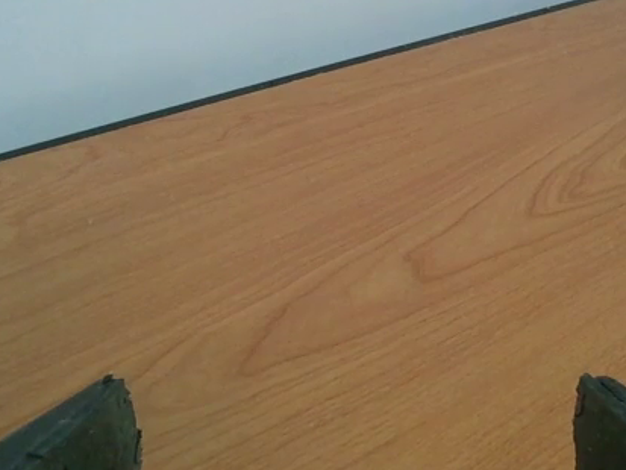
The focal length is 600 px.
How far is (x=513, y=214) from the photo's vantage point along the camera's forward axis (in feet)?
1.17

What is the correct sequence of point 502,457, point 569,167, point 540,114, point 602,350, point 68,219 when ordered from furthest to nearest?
point 540,114, point 569,167, point 68,219, point 602,350, point 502,457

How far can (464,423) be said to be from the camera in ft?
0.86

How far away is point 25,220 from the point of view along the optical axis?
34.4 centimetres

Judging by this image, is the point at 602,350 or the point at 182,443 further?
the point at 602,350

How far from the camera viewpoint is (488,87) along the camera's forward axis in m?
0.46

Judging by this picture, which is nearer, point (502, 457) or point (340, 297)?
point (502, 457)

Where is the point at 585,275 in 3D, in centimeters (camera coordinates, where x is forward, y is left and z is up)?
(32.4, -15.2, -2.2)

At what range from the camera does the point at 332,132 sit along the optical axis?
409 mm

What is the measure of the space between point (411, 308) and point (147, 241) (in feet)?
0.49

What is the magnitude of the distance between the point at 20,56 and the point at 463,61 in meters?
0.33

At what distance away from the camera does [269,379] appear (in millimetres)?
277

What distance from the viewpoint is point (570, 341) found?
293 millimetres

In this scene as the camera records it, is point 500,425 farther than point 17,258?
No

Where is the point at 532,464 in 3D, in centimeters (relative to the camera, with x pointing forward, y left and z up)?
(25.1, -9.3, -9.7)

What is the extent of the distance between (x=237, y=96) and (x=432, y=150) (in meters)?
0.16

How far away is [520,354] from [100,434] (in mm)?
241

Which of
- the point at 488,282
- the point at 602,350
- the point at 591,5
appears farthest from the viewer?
the point at 591,5

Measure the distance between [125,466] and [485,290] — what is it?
0.25 m

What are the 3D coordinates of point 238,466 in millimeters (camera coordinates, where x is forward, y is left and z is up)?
(250, 30, -94)

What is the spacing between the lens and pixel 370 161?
38.8 cm

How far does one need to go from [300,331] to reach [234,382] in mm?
41

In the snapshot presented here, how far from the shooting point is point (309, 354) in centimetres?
28.7
